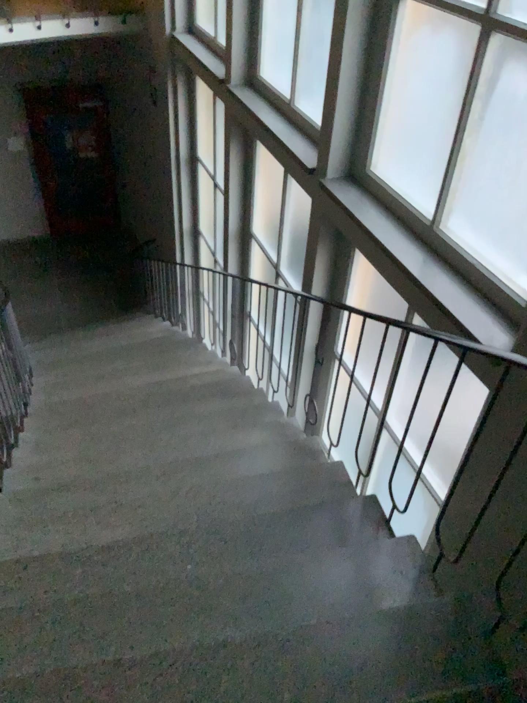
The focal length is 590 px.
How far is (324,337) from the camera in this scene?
359cm

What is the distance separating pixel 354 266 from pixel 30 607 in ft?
8.17

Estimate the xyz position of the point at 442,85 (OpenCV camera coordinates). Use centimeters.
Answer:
(72, -103, 235)

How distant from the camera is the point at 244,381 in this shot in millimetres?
4457

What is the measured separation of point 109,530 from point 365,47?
2.46 m

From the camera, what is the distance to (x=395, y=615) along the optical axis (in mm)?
1725

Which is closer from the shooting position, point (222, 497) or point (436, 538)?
point (436, 538)

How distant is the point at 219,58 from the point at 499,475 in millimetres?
3726

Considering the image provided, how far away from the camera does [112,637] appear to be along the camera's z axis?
5.67ft

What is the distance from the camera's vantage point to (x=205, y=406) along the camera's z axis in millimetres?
3891

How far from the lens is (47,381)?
4.66 metres

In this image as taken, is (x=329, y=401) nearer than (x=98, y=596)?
No

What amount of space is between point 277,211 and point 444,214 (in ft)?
6.11

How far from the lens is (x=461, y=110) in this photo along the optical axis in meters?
2.26

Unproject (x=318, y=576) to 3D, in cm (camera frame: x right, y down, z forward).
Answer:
(19, 78, 197)

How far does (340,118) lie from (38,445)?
2477 mm

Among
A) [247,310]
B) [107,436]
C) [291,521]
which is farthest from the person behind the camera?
[247,310]

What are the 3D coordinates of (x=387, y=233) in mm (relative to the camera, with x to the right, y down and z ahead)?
(574, -509, 2707)

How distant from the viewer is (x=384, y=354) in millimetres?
2979

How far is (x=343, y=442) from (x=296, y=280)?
3.94 ft

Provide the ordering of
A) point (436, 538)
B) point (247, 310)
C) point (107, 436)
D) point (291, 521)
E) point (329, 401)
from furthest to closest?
point (247, 310), point (107, 436), point (329, 401), point (291, 521), point (436, 538)

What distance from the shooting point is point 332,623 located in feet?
5.67

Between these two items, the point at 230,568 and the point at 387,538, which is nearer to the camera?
the point at 230,568
